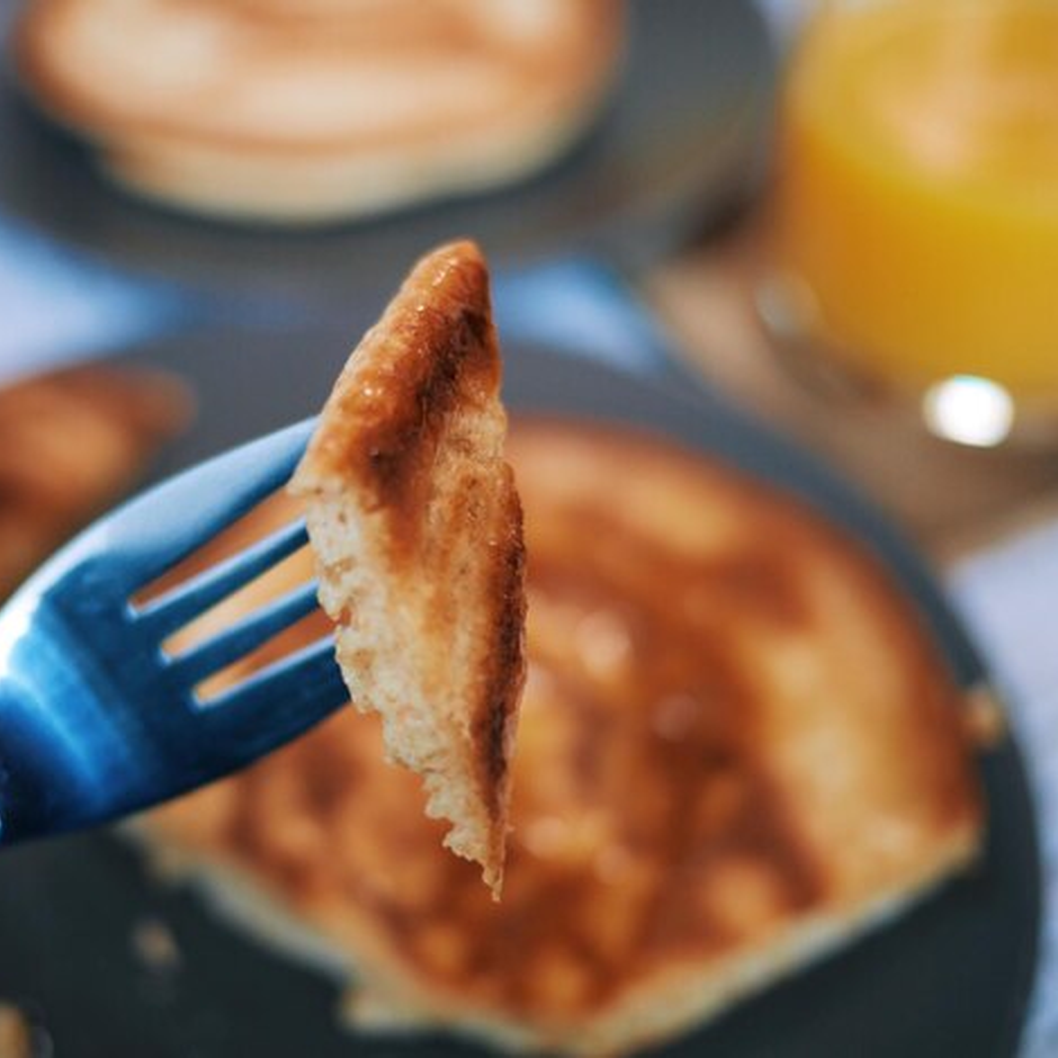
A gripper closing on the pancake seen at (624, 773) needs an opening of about 12 centimetres.
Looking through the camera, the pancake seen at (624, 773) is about 34 centimetres away.
